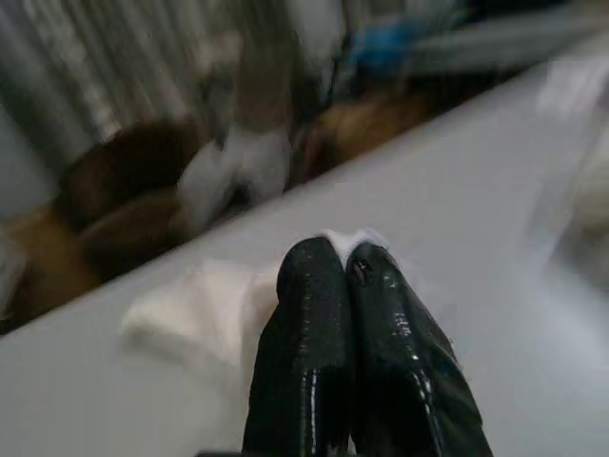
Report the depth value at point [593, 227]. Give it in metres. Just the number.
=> 0.341
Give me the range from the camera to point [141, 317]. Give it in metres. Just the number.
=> 0.433
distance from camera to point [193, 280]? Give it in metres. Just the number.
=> 0.451
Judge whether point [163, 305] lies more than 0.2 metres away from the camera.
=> yes
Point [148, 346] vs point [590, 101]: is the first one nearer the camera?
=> yes
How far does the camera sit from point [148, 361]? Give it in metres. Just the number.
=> 0.412
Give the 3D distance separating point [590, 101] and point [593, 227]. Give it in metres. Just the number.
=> 0.393
